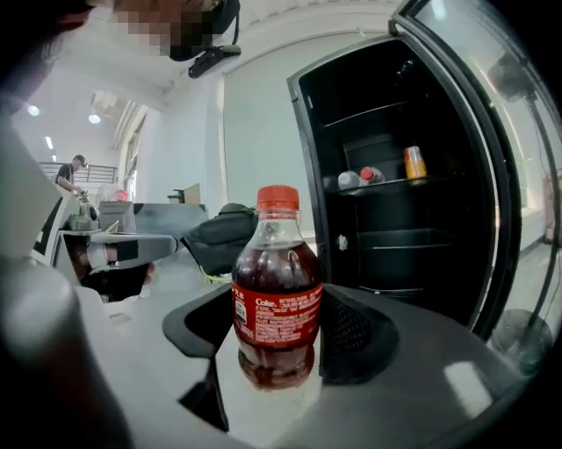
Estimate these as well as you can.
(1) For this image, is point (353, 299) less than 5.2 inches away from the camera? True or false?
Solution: true
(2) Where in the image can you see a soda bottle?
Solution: (277, 289)
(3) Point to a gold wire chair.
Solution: not visible
